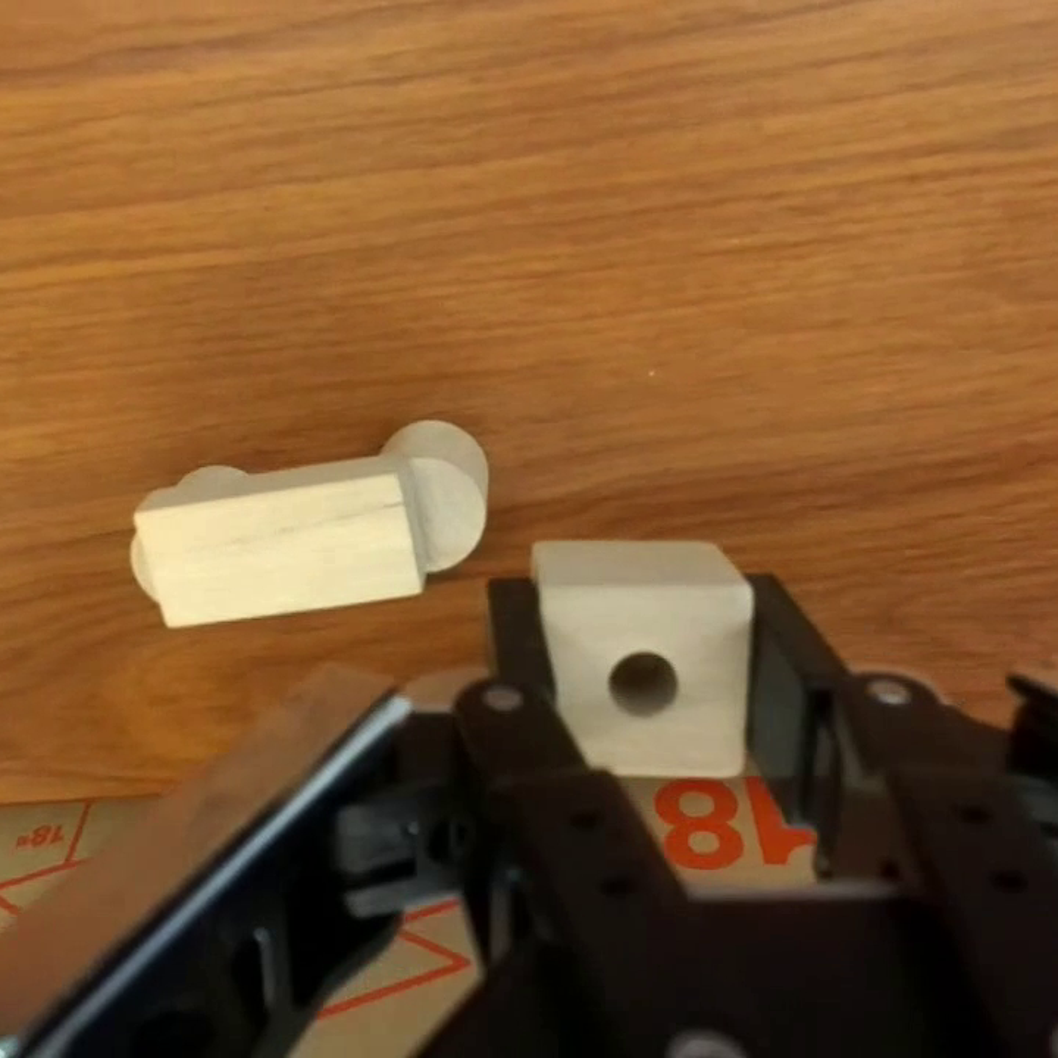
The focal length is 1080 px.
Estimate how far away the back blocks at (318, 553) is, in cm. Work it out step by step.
Real size ≈ 3.1 cm
Opposite edges: (300, 467), (330, 607)
Apparent size = √((330 − 300)² + (607 − 467)²) = 143 px
Distance from the camera = focal length × real size / apparent size = 1080 × 3.1 / 143 = 23.4 cm
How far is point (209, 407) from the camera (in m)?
0.272
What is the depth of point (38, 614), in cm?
29.7
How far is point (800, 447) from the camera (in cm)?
26.5
